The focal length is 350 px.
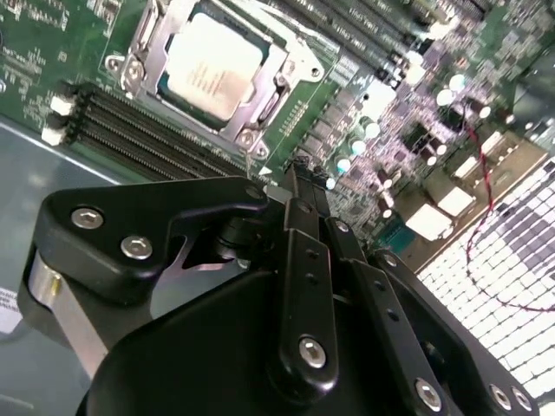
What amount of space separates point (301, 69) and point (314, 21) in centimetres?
2.4

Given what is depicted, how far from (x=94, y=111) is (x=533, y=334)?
0.789ft

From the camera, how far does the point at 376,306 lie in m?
0.083

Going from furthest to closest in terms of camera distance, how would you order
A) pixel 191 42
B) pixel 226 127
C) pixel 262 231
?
pixel 226 127 → pixel 191 42 → pixel 262 231

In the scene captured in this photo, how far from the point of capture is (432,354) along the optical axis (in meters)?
0.093

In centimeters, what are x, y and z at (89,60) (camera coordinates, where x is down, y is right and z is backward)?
(-7.9, -10.1, -18.5)

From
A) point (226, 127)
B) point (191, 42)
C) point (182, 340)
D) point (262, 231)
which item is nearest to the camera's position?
point (182, 340)

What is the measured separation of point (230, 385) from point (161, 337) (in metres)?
0.014

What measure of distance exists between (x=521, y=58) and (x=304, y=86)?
116 millimetres

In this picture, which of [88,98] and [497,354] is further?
[88,98]

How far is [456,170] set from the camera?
0.198 m

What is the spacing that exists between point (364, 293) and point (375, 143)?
13.8 cm

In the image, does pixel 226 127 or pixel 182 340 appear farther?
pixel 226 127

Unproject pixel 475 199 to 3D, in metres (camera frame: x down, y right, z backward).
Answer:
(-0.004, 0.115, -0.196)

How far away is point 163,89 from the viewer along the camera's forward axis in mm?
187

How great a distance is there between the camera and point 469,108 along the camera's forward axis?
0.636ft

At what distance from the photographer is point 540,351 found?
13.3cm

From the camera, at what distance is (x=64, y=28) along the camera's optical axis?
0.580 feet

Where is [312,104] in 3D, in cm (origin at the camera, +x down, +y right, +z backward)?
(-5.8, 2.1, -19.5)

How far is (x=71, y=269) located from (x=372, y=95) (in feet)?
0.566

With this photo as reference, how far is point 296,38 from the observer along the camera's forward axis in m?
0.176

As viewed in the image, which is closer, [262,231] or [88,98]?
[262,231]

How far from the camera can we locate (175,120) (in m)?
0.200
